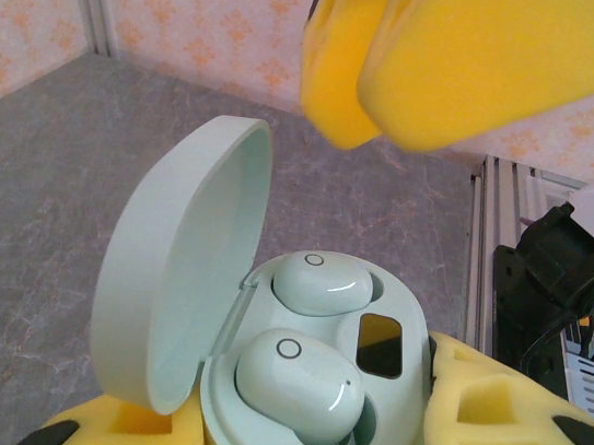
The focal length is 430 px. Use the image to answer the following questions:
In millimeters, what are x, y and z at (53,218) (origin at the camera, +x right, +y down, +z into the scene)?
(-279, -5, 496)

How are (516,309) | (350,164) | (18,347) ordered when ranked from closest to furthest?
1. (18,347)
2. (516,309)
3. (350,164)

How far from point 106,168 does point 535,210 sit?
59.9 centimetres

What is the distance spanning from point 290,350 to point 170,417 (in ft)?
0.07

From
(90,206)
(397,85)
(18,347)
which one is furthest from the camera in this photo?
(90,206)

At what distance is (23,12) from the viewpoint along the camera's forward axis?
65.2 cm

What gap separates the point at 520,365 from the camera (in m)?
0.43

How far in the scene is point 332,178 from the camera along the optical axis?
610mm

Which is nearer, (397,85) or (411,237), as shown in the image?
(397,85)

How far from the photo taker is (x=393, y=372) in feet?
0.25

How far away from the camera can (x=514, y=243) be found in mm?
561

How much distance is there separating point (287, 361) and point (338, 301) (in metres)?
0.02

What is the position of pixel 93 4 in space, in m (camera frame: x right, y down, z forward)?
(-0.355, -0.380, 0.741)

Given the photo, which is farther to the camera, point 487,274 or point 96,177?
point 96,177

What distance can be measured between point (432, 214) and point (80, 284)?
0.43 metres

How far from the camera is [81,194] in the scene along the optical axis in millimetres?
528

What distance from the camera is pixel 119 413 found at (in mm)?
68

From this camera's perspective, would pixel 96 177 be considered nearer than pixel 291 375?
No

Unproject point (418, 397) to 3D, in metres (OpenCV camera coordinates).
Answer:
(0.020, 0.029, 0.072)

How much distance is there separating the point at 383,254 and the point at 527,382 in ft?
1.50

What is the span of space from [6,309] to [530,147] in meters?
0.73

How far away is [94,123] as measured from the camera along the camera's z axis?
24.85 inches

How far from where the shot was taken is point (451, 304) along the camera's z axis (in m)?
0.48
